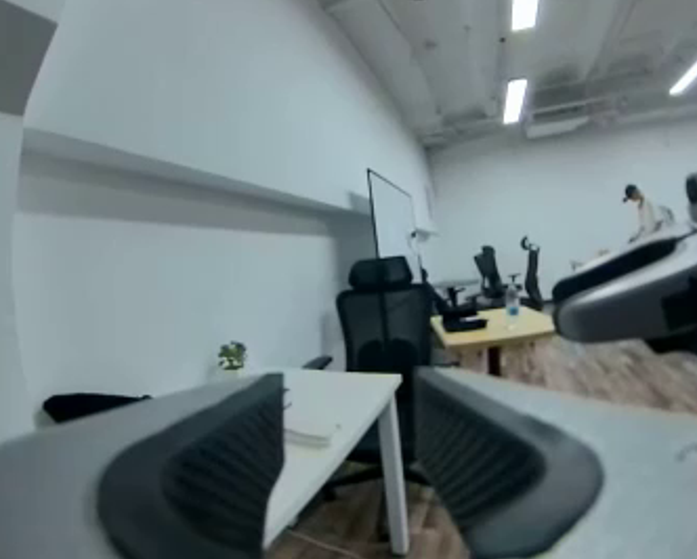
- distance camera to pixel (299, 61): 1.39 metres
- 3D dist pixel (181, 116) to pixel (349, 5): 1.89 metres
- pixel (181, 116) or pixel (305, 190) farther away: pixel (305, 190)
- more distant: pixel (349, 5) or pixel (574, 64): pixel (574, 64)
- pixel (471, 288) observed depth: 4.51 metres
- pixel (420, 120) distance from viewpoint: 3.78 metres
